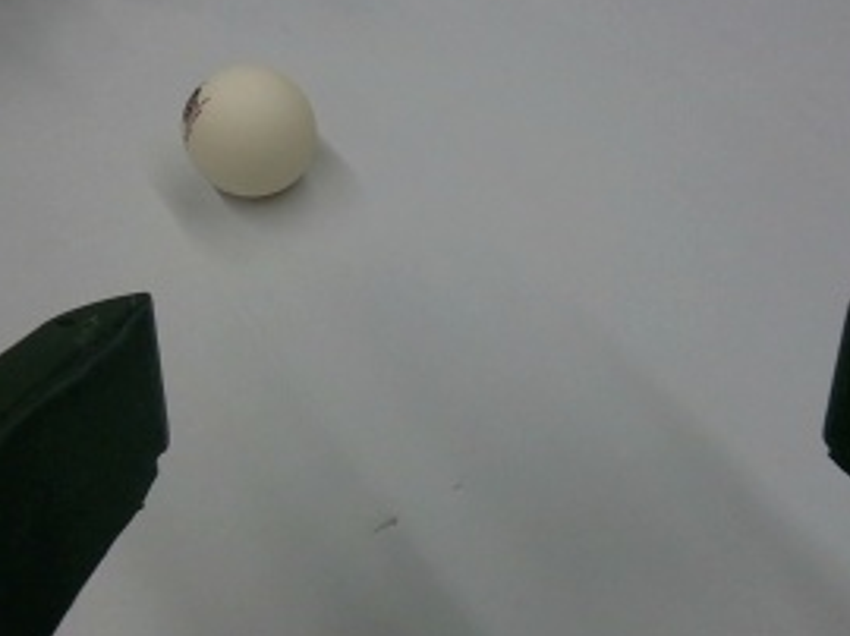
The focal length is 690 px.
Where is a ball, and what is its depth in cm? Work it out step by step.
Location: (250, 130)
Endpoints: (184, 132), (316, 132)
Size in the image = 316 - 184 = 132 px
Physical size ≈ 3.8 cm
Depth = focal length · physical size / size in the image = 690 · 3.8 / 132 = 19.9 cm
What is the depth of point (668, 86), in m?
0.275
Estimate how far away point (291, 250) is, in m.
0.207
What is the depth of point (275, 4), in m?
0.287
